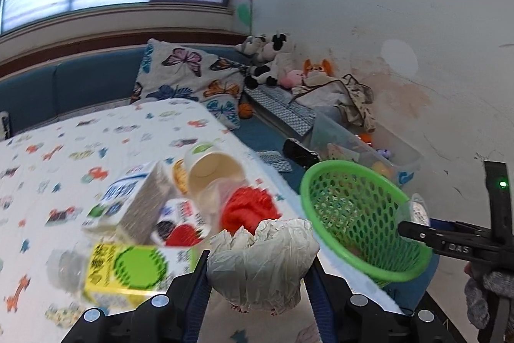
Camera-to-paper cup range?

About 24.2 cm.

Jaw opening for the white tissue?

About 4.6 cm.

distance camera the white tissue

About 9.9 cm.

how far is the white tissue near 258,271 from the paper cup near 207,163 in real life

About 16.6 cm.

